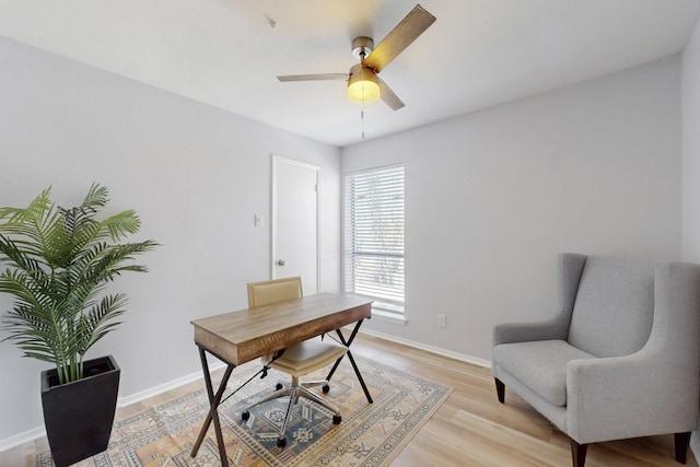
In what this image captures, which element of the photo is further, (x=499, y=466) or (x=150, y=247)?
(x=150, y=247)

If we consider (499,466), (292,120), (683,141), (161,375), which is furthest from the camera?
(292,120)

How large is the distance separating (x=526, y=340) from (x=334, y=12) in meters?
2.45

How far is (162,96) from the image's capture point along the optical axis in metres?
2.43

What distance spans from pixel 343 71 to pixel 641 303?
96.7 inches

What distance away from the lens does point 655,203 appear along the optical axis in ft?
6.73

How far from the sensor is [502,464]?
1608mm

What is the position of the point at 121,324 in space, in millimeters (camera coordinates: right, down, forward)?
(-1682, 670, 2188)

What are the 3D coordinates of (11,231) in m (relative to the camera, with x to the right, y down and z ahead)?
(-1.83, -0.01, 1.60)

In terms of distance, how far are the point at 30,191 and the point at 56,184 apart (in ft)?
0.44

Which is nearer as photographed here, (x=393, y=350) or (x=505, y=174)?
(x=505, y=174)

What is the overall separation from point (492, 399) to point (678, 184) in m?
1.95

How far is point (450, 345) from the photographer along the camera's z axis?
3.02 meters

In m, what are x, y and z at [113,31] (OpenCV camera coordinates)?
(-1.39, -1.18, 1.74)

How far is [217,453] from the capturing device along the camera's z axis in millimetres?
1685

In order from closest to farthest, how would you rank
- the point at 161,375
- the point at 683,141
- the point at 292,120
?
the point at 683,141 < the point at 161,375 < the point at 292,120

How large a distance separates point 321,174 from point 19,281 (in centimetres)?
281

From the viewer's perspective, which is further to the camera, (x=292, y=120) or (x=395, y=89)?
(x=292, y=120)

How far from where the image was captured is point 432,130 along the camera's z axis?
10.4 ft

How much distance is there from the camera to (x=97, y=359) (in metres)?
1.94

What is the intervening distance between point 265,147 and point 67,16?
1.69 meters

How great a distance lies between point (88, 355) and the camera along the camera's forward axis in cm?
205

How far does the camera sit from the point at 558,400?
5.15ft
